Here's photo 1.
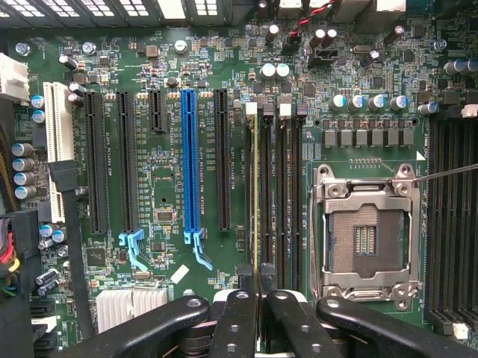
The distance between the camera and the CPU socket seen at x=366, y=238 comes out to 19.9 cm.
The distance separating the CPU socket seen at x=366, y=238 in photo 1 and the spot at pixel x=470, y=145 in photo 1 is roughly 9.6 cm.
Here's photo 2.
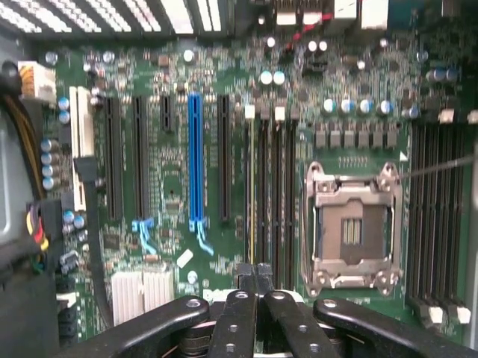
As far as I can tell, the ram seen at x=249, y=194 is 22.0 cm from the camera.
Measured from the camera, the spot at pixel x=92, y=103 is 20.6 cm away.
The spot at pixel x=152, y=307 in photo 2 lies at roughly 21.9 cm from the camera.
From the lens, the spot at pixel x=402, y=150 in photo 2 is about 22.0 cm away.
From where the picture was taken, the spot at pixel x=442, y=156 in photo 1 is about 19.8 cm away.
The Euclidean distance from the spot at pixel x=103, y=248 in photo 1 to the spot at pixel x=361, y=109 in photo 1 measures 19.7 cm.
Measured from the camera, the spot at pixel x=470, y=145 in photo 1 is 19.8 cm away.
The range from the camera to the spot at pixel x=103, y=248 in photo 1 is 19.8 cm.
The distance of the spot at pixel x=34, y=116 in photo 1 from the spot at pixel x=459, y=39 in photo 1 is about 28.1 cm.
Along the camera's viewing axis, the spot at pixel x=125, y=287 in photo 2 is 21.8 cm out.
